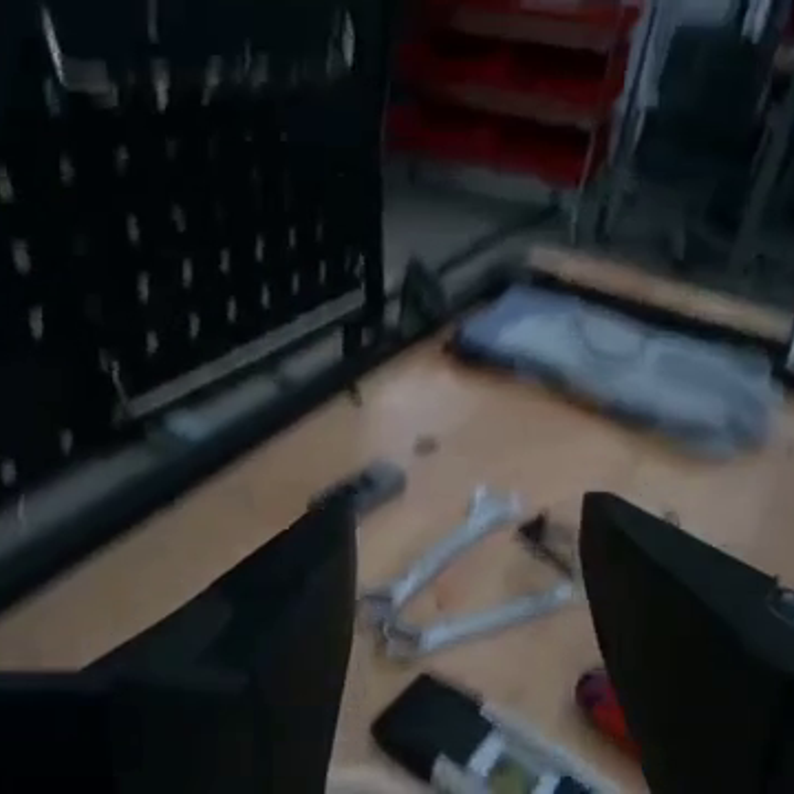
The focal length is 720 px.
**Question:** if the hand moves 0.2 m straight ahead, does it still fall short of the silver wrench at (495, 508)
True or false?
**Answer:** true

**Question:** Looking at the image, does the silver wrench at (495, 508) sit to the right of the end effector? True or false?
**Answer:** true

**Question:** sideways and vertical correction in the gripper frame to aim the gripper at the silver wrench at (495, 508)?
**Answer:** 0.047 m to the right, then 0.156 m down

